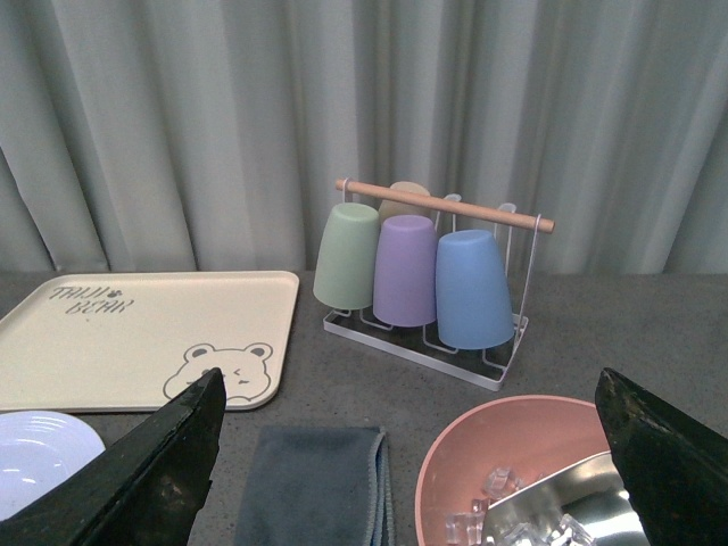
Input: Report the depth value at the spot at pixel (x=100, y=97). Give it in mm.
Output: about 573 millimetres
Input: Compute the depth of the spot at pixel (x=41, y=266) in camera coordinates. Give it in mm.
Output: about 724 millimetres
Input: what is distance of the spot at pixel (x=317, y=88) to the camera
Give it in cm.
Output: about 60 centimetres
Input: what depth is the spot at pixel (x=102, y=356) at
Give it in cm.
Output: about 55 centimetres
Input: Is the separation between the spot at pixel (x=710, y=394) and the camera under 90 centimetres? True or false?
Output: true
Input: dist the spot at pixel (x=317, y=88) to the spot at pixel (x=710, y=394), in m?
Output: about 0.59 metres
